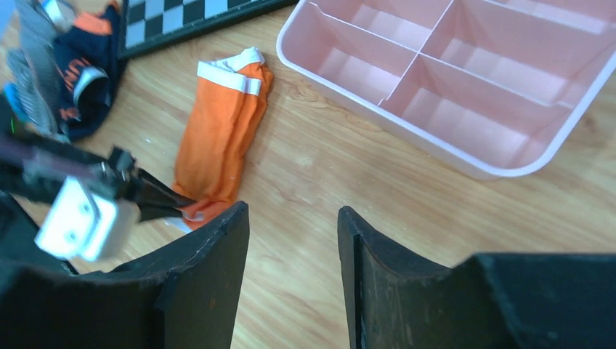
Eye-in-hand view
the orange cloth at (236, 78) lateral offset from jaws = 75 millimetres to the left
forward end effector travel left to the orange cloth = 235 millimetres
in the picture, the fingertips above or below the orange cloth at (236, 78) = below
